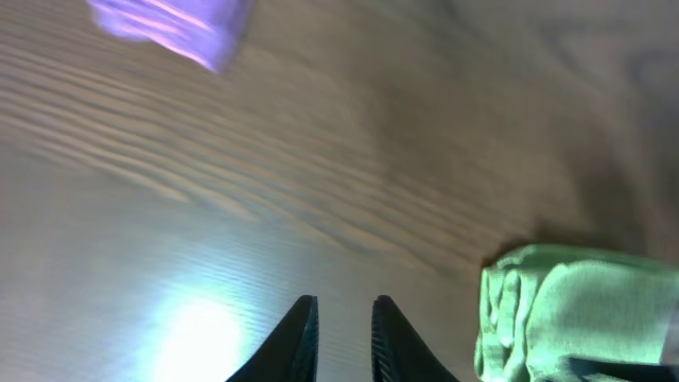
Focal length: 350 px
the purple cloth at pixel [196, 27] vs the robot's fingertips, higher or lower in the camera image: Higher.
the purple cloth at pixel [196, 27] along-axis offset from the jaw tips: 23.8 cm.
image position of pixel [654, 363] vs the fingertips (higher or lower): Lower.
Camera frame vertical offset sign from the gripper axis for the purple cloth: Up.
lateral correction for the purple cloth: Left.
